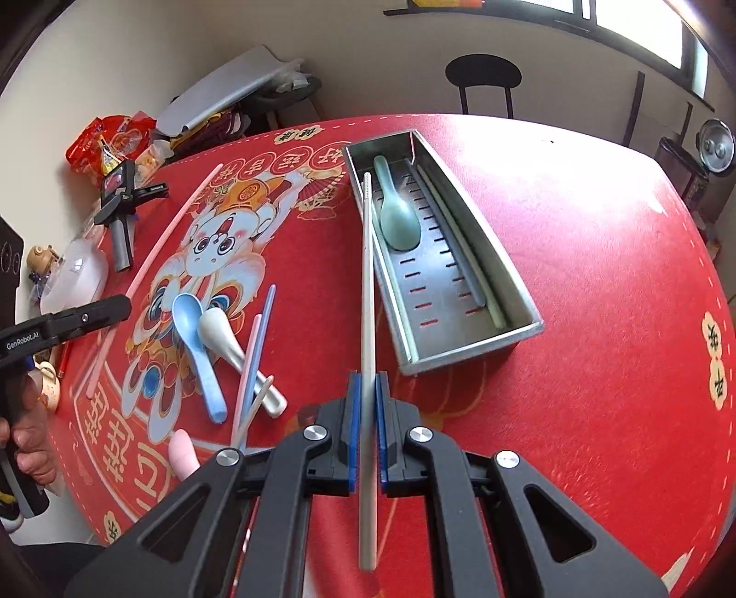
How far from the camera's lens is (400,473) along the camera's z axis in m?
0.070

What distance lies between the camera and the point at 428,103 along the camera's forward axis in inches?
36.89

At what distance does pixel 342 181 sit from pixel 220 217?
191 mm

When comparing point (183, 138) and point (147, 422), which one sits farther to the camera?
point (183, 138)

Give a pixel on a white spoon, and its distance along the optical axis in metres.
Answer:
(221, 331), 0.235 metres

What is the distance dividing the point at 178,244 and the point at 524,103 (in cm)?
126.5

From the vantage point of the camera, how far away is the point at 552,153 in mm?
300

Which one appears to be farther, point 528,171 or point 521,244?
point 528,171

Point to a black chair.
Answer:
(483,74)

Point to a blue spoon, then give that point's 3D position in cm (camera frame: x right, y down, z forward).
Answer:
(193, 331), at (-17.6, 2.6, 25.1)

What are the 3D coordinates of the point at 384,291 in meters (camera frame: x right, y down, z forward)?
(0.012, -0.010, 0.193)

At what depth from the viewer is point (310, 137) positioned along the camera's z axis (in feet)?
1.422

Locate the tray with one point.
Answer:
[474, 343]

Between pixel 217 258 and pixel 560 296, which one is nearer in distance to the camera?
pixel 560 296

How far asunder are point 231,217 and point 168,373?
229 millimetres

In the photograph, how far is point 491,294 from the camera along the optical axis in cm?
21.2

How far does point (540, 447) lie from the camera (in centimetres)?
15.3

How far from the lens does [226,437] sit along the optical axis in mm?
204

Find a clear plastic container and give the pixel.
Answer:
(78, 276)

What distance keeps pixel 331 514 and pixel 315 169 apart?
0.404 meters

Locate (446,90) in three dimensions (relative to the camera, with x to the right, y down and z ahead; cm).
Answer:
(32.6, -86.8, 86.5)

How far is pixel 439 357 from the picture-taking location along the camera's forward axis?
0.163m

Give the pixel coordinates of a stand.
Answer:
[120, 193]
